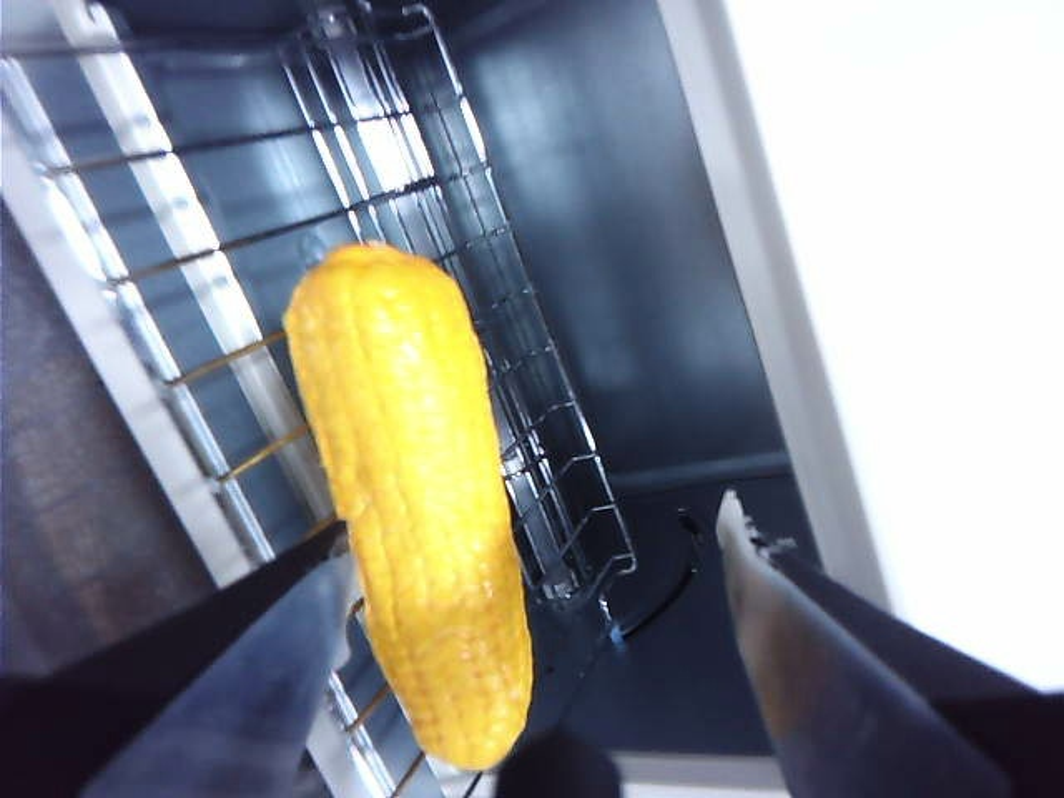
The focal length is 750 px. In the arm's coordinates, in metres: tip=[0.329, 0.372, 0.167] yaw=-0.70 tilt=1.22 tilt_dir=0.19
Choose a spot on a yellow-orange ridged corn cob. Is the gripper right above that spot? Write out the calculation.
Yellow-orange ridged corn cob: at (418, 501)
Where the gripper would land: (53, 608)
Gap right in the picture ≈ 0.012 m
Gap up in the picture ≈ 0.017 m
Picture right, in the arm's axes = (cos(yaw), sin(yaw)) = (cos(-0.70), sin(-0.70)) = (0.765, -0.644)
Picture up, in the arm's axes = (-sin(yaw), cos(yaw)) = (0.644, 0.765)
Move = gap right · picture right + gap up · picture up = 0.012 · (0.765, -0.644) + 0.017 · (0.644, 0.765) = (0.020, 0.005) m
Target = tip + move = (0.329, 0.372) + (0.020, 0.005) = (0.349, 0.377) m
Distance to move = √(0.020² + 0.005²) = 0.021 m
Lined up (within 0.02 m)? 0.021 ≥ 0.02, so no
